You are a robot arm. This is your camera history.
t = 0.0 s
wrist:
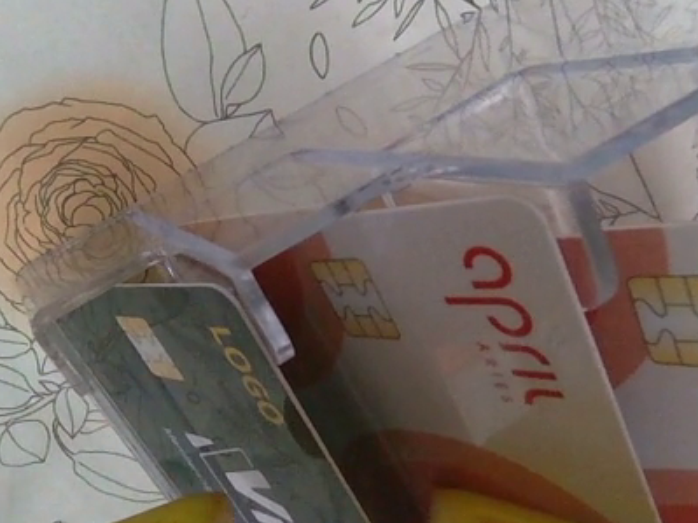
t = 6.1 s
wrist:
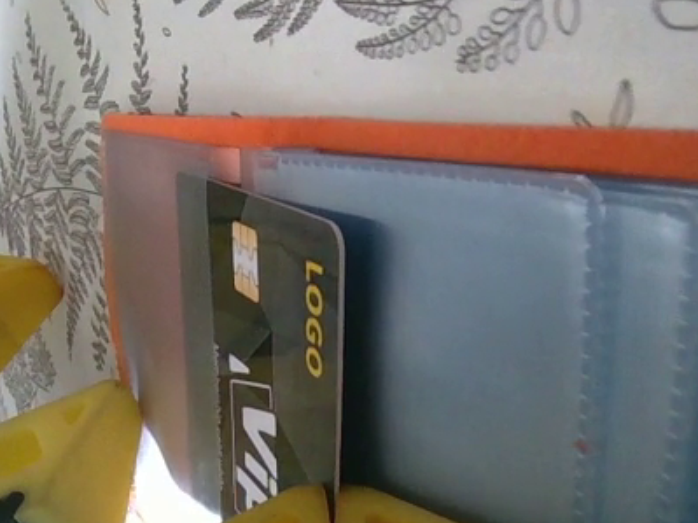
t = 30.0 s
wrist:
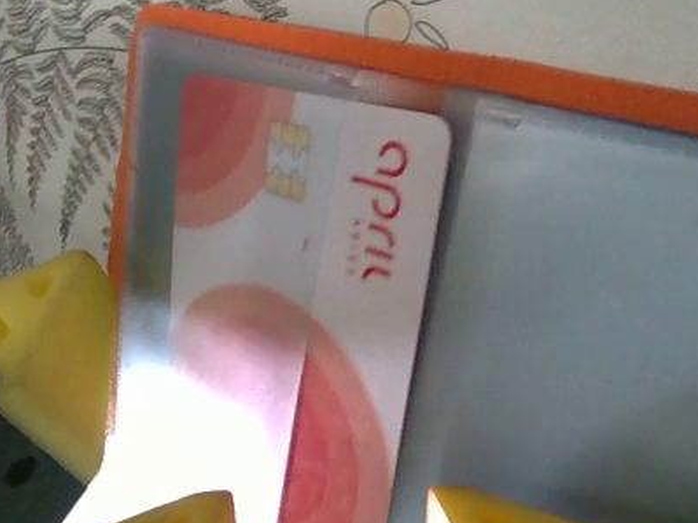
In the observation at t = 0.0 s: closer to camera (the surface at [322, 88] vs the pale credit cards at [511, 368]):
the pale credit cards at [511, 368]
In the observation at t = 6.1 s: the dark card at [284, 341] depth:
4 inches
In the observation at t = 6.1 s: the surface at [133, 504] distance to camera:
7 inches
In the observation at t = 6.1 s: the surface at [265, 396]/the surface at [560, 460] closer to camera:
the surface at [560, 460]
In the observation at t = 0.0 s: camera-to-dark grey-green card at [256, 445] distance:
3 inches
